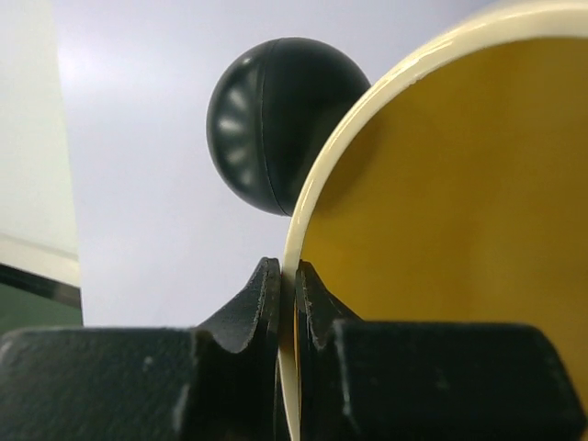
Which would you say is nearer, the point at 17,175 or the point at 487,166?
the point at 487,166

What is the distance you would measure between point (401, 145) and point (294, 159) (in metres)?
0.043

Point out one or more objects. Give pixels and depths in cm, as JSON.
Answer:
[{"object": "black ball ear", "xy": [276, 119], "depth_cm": 12.4}, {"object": "trash bin", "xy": [367, 101], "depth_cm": 10.8}]

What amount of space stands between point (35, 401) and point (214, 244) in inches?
18.80

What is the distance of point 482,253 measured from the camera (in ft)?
0.528

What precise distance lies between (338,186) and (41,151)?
72.0cm

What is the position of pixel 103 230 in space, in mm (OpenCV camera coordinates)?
(-304, 12, 569)

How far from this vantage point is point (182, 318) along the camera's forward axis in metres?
0.557

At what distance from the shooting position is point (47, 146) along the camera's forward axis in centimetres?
65.0

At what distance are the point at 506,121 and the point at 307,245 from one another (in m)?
0.087

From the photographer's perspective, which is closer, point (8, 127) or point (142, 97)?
point (142, 97)

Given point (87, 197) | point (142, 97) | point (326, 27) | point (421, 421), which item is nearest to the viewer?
point (421, 421)

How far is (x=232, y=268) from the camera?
498 mm

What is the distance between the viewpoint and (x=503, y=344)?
0.108 ft

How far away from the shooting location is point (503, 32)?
0.291 ft

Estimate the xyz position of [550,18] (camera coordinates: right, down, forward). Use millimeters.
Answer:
(61, -48, 85)

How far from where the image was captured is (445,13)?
0.331 meters

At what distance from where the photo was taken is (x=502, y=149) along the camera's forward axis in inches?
5.43
